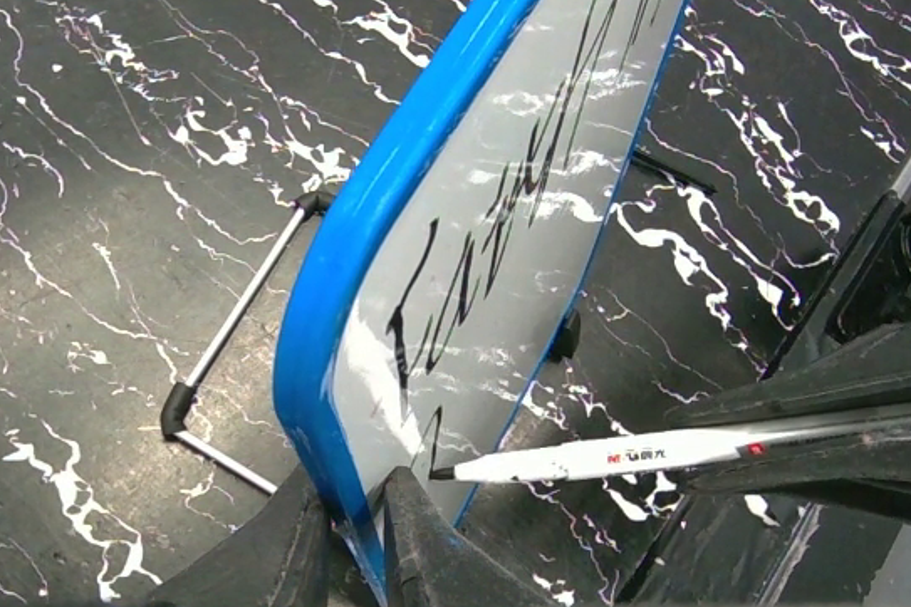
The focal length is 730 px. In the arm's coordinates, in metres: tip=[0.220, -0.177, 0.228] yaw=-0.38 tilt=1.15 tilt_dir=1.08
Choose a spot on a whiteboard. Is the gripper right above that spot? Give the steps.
Whiteboard: pixel (460, 230)
Where the gripper would land: (354, 474)
Gap right in the picture ≈ 0.003 m
Gap up in the picture ≈ 0.029 m
Picture right, in the arm's axes = (cos(yaw), sin(yaw)) = (cos(-0.38), sin(-0.38)) = (0.929, -0.371)
Picture up, in the arm's axes = (-sin(yaw), cos(yaw)) = (0.371, 0.929)
Move = gap right × picture right + gap up × picture up = 0.003 × (0.929, -0.371) + 0.029 × (0.371, 0.929) = (0.014, 0.026) m
Goal = tip + move = (0.220, -0.177) + (0.014, 0.026) = (0.234, -0.151) m
Length of the move = √(0.014² + 0.026²) = 0.030 m
Lined up (within 0.02 m)? 0.030 ≥ 0.02, so no
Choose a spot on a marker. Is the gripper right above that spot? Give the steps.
Marker: pixel (683, 448)
Where the gripper would land: (354, 474)
Gap right in the picture ≈ 0.091 m
Gap up in the picture ≈ 0.012 m
Picture right, in the arm's axes = (cos(yaw), sin(yaw)) = (cos(-0.38), sin(-0.38)) = (0.929, -0.371)
Picture up, in the arm's axes = (-sin(yaw), cos(yaw)) = (0.371, 0.929)
Move = gap right × picture right + gap up × picture up = 0.091 × (0.929, -0.371) + 0.012 × (0.371, 0.929) = (0.089, -0.023) m
Goal = tip + move = (0.220, -0.177) + (0.089, -0.023) = (0.309, -0.200) m
Length of the move = √(0.089² + (-0.023)²) = 0.092 m
Lined up (within 0.02 m)? 0.092 ≥ 0.02, so no
